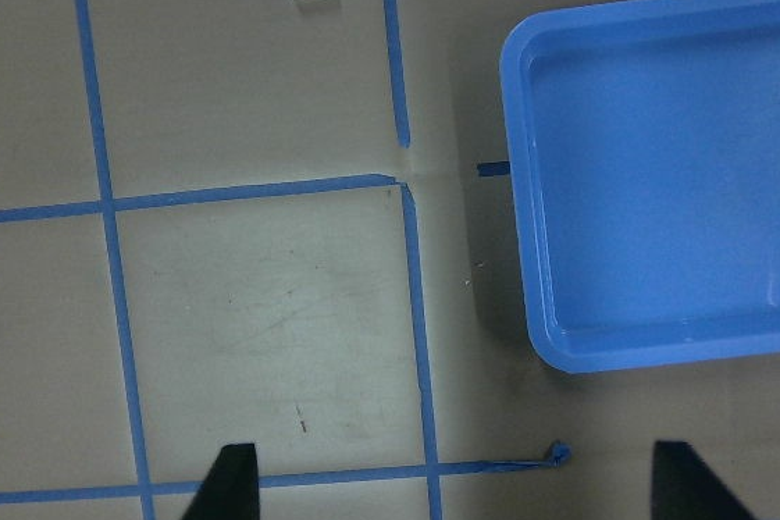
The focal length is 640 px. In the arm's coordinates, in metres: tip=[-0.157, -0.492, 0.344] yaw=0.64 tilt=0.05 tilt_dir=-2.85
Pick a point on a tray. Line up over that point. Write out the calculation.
Tray: pixel (677, 124)
Where the gripper would land: (444, 250)
Offset right in the picture ≈ 0.179 m
Offset up in the picture ≈ 0.097 m
Picture right, in the arm's axes = (cos(yaw), sin(yaw)) = (cos(0.64), sin(0.64)) = (0.802, 0.597)
Picture up, in the arm's axes = (-sin(yaw), cos(yaw)) = (-0.597, 0.802)
Move = offset right * picture right + offset up * picture up = 0.179 * (0.802, 0.597) + 0.097 * (-0.597, 0.802) = (0.086, 0.185) m
New position = tip + move = (-0.157, -0.492) + (0.086, 0.185) = (-0.071, -0.307) m
Length of the move = sqrt(0.086^2 + 0.185^2) = 0.204 m
Lined up before moving (within 0.02 m)? 0.204 >= 0.02, so no
